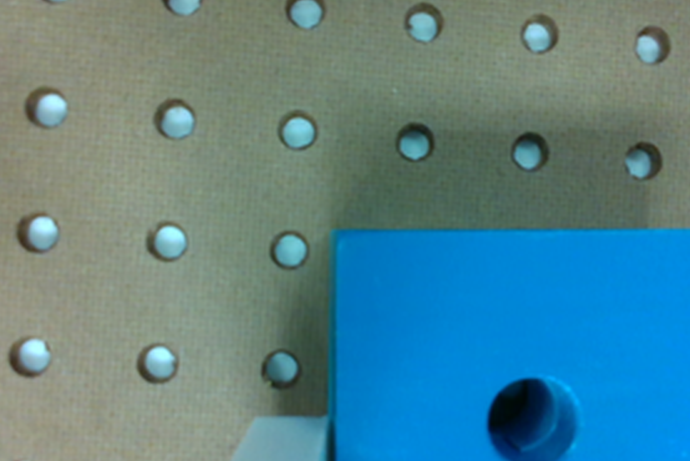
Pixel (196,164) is 0.000 meters above the tabletop.
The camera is 0.163 meters above the tabletop.
